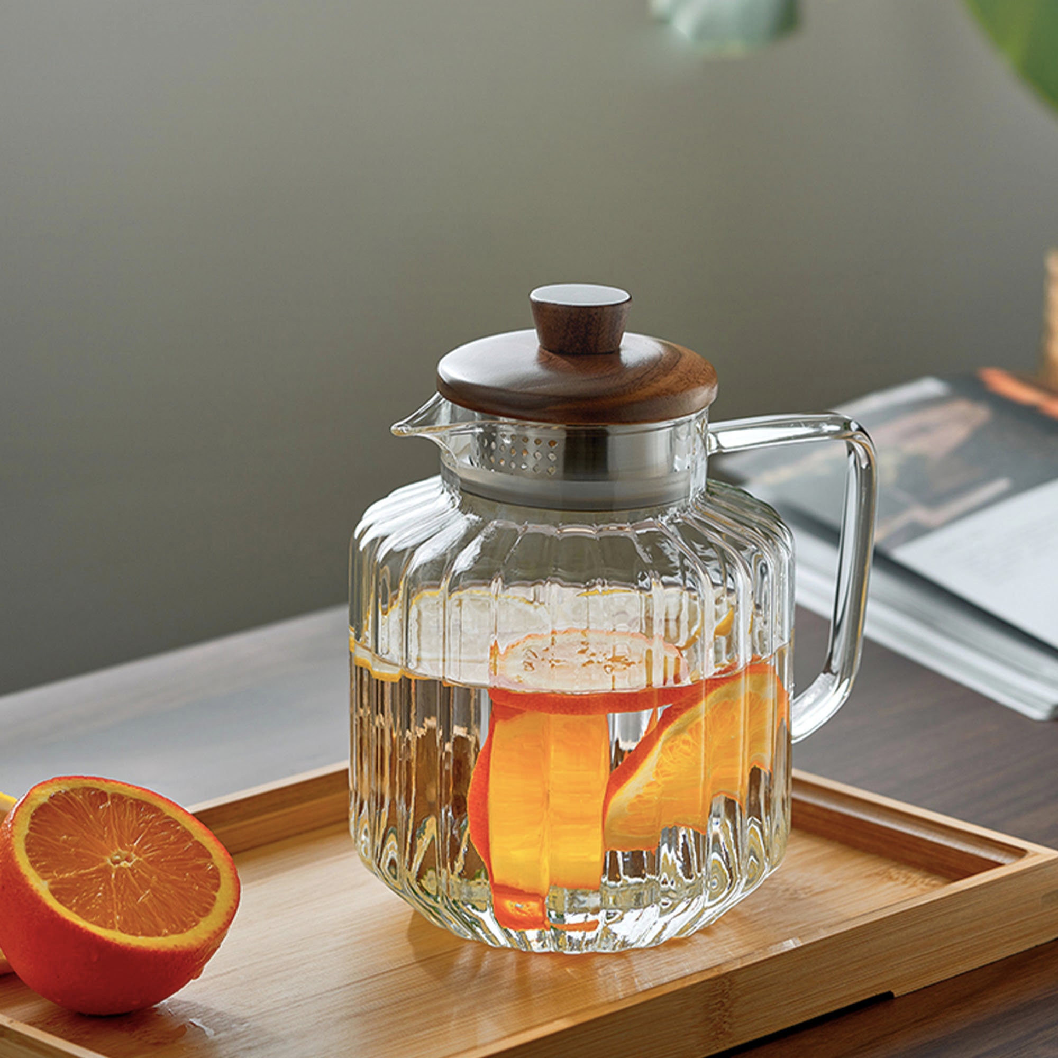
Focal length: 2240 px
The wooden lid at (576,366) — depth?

Looks like 68.1 centimetres.

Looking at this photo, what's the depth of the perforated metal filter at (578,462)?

Its depth is about 68.2 centimetres.

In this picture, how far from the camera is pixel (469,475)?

About 70.8 centimetres.

